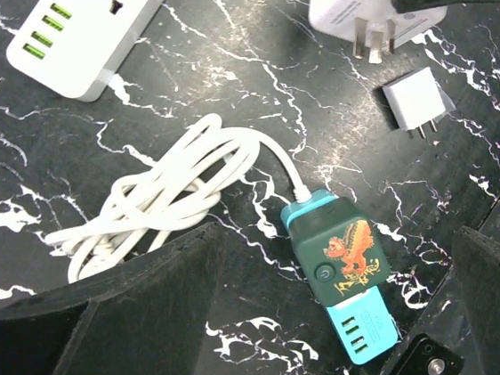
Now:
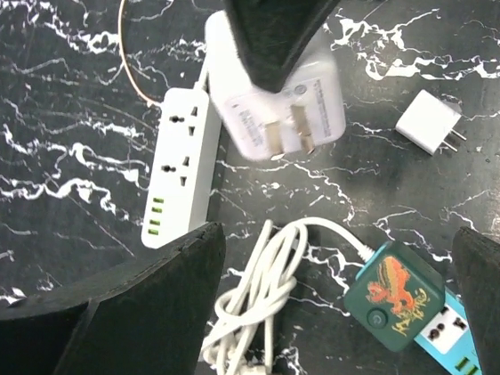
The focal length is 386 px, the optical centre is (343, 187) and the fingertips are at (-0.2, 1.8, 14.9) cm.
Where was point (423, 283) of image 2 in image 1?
[381, 255]
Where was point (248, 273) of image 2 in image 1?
[162, 164]
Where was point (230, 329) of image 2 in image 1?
[131, 227]
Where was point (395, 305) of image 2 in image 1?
[347, 265]
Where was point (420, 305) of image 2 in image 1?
[369, 272]
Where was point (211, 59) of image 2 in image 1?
out of view
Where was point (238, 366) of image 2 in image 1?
[111, 268]
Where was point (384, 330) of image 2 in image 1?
[325, 284]
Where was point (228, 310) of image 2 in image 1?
[131, 201]
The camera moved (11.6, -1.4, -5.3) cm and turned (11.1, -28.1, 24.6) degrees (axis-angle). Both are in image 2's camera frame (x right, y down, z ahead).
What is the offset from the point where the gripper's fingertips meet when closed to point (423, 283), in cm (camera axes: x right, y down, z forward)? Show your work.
Match in image 1: (381, 255)
Lens distortion: small
Corrected for the turn = (381, 255) rotated by (-11.1, 28.1, -24.6) degrees = (658, 282)
Parallax in x = 658 - 423 = 235 px
Pixels from centre = 658 - 343 = 315 px
Depth = (focal length * move right - pixels from centre * move ahead) / parallax = (386 * 11.6 - 315 * (-5.3)) / 235 = (4477.6 - (-1669.5)) / 235 = 6147.1 / 235 = 26.2 cm
Right of the camera = (x - centre x) * depth / focal length = (423 - 343) * 26.2 / 386 = 5.4 cm
Down from the camera = (y - centre y) * depth / focal length = (283 - 187) * 26.2 / 386 = 6.5 cm
From the fingertips = (right, down, depth) - fingertips = (5.4, 6.5, 26.2) - (-0.2, 1.8, 14.9) = (5.6, 4.7, 11.3) cm
Between the fingers? no
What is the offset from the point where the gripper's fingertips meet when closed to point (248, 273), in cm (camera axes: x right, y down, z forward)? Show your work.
Match in image 1: (162, 164)
Lens distortion: small
Corrected for the turn = (162, 164) rotated by (-11.1, 28.1, -24.6) degrees = (379, 270)
Parallax in x = 379 - 248 = 131 px
Pixels from centre = 379 - 343 = 36 px
Depth = (focal length * move right - pixels from centre * move ahead) / parallax = (386 * 11.6 - 36 * (-5.3)) / 131 = (4477.6 - (-190.8)) / 131 = 4668.4 / 131 = 35.6 cm
Right of the camera = (x - centre x) * depth / focal length = (248 - 343) * 35.6 / 386 = -8.8 cm
Down from the camera = (y - centre y) * depth / focal length = (273 - 187) * 35.6 / 386 = 7.9 cm
From the fingertips = (right, down, depth) - fingertips = (-8.8, 7.9, 35.6) - (-0.2, 1.8, 14.9) = (-8.6, 6.1, 20.7) cm
Between the fingers? no
